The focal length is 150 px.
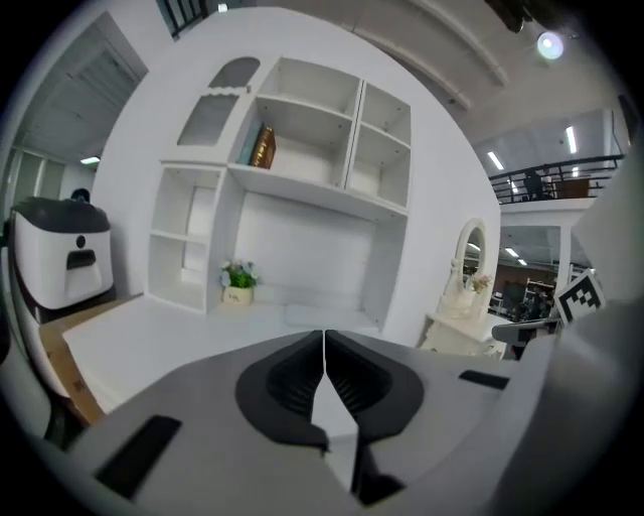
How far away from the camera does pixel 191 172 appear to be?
40.9cm

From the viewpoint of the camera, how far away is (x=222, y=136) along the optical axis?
0.369 m

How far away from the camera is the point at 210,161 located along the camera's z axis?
374mm

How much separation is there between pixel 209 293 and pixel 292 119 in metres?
0.771

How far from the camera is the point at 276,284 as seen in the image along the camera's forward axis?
719 mm

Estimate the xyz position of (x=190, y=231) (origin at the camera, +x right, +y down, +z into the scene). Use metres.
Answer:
(-0.645, -0.133, 0.594)

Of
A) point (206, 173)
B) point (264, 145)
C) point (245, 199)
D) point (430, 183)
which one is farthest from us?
point (430, 183)

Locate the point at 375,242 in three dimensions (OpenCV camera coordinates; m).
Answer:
(0.276, -0.087, 0.782)

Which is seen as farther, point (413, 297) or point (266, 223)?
point (413, 297)

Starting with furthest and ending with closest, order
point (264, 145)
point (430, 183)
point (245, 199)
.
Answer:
point (430, 183) > point (245, 199) > point (264, 145)

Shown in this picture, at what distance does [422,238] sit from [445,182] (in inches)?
20.95

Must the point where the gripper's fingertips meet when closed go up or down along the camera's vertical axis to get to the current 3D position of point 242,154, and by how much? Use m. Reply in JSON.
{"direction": "up", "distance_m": 0.441}

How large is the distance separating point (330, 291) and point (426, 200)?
34.17 inches

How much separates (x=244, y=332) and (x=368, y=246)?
0.704m

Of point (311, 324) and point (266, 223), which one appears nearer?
point (311, 324)

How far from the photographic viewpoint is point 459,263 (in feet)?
3.229

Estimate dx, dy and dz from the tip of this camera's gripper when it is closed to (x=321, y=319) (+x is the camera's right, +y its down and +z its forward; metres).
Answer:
(-0.018, 0.213, 0.523)

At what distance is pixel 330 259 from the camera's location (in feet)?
2.536

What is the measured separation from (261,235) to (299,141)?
0.516 meters

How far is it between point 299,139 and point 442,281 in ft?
4.416

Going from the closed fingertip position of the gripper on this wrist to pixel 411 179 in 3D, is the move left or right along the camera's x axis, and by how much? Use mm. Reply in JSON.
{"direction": "right", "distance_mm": 366}

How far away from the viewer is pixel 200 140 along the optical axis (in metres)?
0.360

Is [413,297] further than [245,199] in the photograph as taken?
Yes

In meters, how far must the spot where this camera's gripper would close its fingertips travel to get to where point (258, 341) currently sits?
0.412

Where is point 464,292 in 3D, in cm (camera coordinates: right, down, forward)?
(122.2, 29.6, 102.9)

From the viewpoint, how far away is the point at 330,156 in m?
0.701

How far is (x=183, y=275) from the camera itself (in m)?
0.589
